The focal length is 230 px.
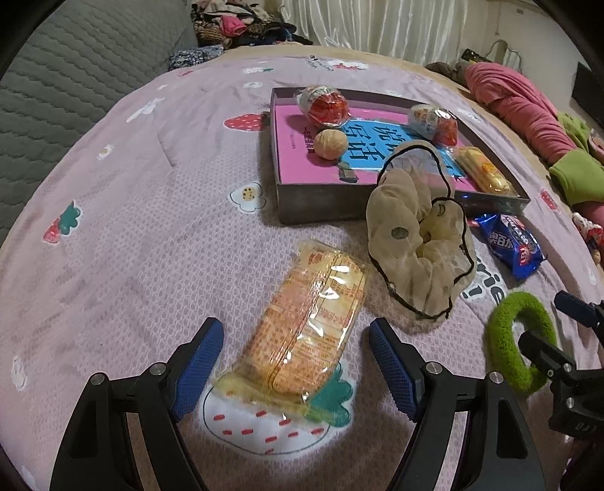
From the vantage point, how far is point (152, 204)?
16.7 centimetres

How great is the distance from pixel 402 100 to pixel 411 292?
0.337 metres

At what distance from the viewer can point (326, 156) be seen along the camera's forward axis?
0.202m

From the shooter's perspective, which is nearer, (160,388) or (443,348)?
(160,388)

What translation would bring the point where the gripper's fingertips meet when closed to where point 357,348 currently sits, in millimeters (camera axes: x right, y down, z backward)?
(31, 13, 16)

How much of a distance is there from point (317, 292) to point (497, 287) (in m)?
0.157

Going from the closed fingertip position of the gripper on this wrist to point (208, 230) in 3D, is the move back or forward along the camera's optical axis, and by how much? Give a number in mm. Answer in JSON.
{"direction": "forward", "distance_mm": 25}

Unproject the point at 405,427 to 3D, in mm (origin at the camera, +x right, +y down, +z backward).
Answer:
(55, 87, -87)

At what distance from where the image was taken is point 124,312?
115 mm

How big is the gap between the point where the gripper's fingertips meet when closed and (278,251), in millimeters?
47

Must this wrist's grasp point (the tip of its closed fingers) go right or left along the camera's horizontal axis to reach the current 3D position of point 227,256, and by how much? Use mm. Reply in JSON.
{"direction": "left", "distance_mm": 45}

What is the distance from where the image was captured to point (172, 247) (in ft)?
0.471

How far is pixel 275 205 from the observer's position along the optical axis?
0.576 ft

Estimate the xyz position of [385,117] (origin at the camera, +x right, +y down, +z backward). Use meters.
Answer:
(0.131, -0.211, -0.285)

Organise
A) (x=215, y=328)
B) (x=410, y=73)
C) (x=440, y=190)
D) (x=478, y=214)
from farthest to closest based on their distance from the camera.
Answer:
(x=410, y=73)
(x=478, y=214)
(x=440, y=190)
(x=215, y=328)

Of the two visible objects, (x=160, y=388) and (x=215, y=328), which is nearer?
(x=160, y=388)

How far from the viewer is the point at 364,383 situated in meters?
0.103

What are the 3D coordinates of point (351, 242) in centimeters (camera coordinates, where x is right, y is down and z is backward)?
(3.8, -1.1, -16.1)

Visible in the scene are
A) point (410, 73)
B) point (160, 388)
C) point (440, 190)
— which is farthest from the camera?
point (410, 73)

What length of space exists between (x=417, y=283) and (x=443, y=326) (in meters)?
0.039

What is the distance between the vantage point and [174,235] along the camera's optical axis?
5.90 inches

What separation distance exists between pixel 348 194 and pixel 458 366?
0.135m

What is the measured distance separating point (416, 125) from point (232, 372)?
1.118ft

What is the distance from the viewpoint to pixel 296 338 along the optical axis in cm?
9.6

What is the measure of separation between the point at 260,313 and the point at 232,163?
0.149 meters

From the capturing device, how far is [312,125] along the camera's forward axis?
0.252 metres

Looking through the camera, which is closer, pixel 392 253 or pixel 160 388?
pixel 160 388
